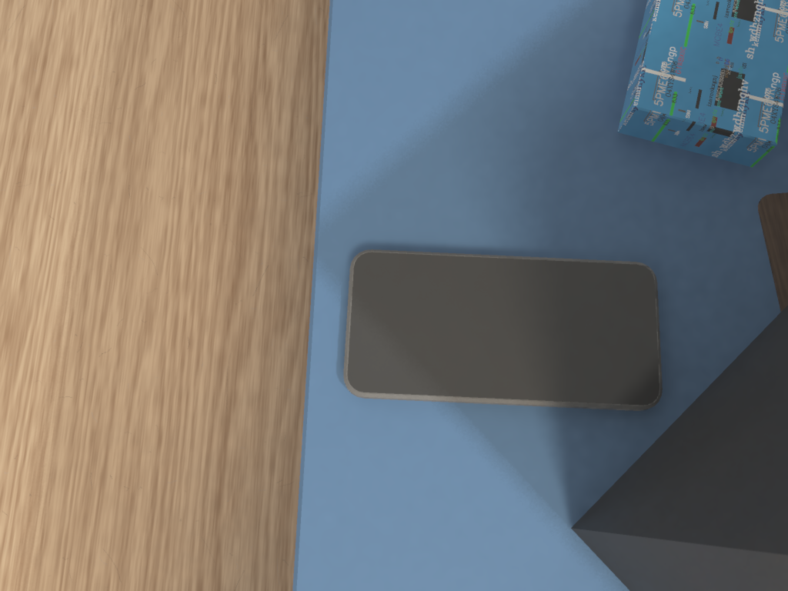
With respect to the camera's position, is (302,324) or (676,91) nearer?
(676,91)

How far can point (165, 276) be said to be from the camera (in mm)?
1054

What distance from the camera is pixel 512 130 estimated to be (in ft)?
1.364

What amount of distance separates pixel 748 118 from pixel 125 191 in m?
0.894

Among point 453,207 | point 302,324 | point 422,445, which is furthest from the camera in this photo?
point 302,324

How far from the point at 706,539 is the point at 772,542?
36mm

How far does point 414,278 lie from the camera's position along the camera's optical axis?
38.5 centimetres

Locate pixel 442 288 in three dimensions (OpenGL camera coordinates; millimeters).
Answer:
(24, 4, -383)

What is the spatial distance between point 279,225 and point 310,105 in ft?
0.619

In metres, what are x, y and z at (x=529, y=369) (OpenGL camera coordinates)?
(0.065, -0.036, -0.373)

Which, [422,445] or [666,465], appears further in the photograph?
[422,445]

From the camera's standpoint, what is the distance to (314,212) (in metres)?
1.082

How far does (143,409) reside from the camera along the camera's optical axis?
100.6cm

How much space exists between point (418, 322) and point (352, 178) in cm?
8.6

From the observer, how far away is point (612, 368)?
1.228ft

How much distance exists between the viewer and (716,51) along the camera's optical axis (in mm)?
398

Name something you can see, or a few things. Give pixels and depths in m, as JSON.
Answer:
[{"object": "box", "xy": [710, 77], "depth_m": 0.394}]

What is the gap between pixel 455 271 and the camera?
1.266 ft
